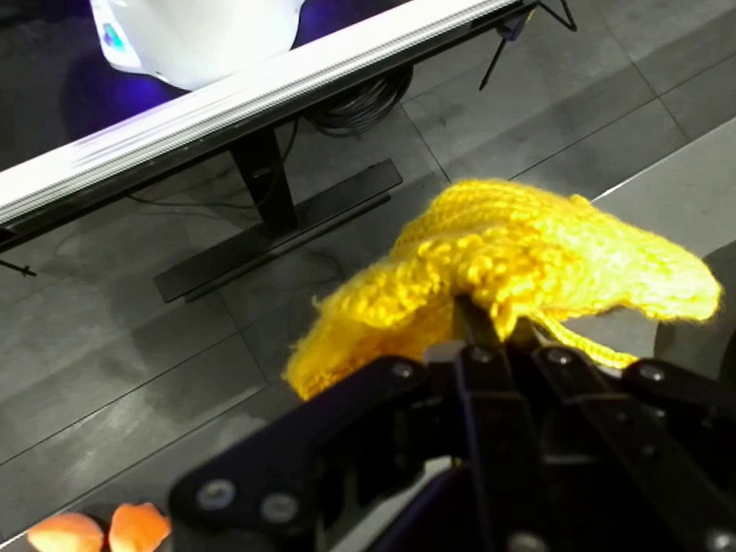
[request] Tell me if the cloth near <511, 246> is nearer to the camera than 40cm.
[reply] Yes.
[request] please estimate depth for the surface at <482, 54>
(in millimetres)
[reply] 1423mm.
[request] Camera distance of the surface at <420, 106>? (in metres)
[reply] 1.380m.
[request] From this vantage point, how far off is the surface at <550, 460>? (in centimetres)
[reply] 9.5cm.
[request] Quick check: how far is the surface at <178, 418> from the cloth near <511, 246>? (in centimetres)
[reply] 117.8cm.
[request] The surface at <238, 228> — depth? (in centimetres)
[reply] 130.0cm.
